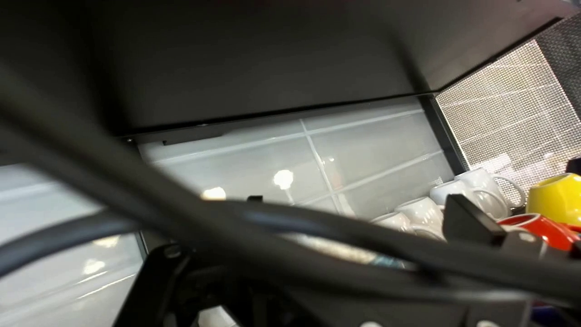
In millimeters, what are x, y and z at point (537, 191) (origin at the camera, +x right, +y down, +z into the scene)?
(298, 32, 406)

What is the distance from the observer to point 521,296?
8.1cm

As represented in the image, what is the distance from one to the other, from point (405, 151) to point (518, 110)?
0.71m

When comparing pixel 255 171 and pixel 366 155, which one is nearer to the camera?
pixel 255 171

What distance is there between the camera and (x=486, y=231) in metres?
0.13

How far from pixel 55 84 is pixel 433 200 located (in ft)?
1.86

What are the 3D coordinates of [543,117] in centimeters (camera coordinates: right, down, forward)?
(90.7, -17.4, 120.7)

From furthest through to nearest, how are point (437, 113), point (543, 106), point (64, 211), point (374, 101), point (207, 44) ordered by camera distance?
point (543, 106), point (437, 113), point (374, 101), point (64, 211), point (207, 44)

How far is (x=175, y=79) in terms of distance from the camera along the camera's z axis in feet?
0.90

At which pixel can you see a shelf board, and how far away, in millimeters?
[272,59], 306 millimeters

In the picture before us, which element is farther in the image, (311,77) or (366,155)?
(366,155)

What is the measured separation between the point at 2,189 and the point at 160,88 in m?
0.18

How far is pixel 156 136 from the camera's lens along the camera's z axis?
1.164ft

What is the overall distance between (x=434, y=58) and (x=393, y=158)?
21.0 cm

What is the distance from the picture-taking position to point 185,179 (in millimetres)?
406

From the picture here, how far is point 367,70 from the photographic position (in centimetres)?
43.7

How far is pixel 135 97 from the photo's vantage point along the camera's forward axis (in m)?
0.28

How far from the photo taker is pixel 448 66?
590 millimetres

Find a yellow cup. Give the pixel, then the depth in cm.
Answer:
[556, 198], 38.3 cm

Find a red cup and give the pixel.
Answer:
(544, 229)
